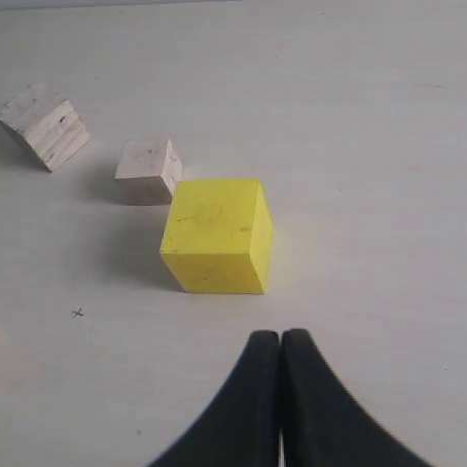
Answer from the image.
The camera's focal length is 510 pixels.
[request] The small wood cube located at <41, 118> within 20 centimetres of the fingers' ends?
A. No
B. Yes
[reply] A.
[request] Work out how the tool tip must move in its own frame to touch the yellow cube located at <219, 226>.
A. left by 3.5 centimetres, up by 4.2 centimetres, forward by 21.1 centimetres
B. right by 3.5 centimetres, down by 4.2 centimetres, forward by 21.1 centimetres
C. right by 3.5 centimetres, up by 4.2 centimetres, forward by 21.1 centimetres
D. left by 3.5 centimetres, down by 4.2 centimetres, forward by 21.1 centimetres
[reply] D.
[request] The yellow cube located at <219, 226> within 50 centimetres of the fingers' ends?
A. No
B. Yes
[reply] B.
